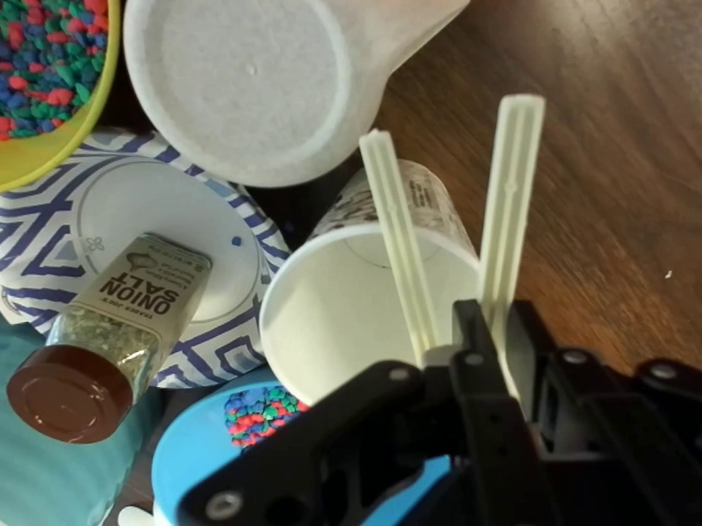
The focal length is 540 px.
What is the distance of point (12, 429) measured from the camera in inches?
10.34

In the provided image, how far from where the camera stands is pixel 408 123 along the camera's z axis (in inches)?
10.34

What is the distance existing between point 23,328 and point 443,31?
0.887ft

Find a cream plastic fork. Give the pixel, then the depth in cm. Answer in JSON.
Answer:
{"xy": [402, 249], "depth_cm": 16.0}

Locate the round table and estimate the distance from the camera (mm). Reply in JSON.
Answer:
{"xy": [659, 182], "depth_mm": 262}

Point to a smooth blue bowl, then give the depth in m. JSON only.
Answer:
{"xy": [191, 437], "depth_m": 0.320}

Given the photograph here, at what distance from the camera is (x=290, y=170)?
0.17 m

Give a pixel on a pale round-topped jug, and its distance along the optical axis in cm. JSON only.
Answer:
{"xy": [250, 81], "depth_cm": 16.1}

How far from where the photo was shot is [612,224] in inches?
10.82

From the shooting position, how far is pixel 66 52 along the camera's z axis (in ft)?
0.73

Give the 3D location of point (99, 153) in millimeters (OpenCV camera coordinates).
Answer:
(-110, -49, 249)

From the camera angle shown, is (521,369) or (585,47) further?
(585,47)

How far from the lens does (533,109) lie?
13.0 cm

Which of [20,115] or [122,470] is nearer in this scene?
[20,115]

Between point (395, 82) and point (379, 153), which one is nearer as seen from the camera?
point (379, 153)

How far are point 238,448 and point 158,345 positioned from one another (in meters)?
0.15

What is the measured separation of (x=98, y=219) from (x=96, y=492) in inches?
5.62

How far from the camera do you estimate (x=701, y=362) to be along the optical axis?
1.017 ft

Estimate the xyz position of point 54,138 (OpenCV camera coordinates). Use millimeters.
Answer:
(-117, -50, 226)

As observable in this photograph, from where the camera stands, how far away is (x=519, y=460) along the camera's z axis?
84 mm

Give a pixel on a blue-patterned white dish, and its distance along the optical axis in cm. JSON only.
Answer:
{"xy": [39, 240], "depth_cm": 28.3}

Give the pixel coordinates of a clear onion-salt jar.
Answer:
[138, 307]

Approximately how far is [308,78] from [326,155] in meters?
0.02
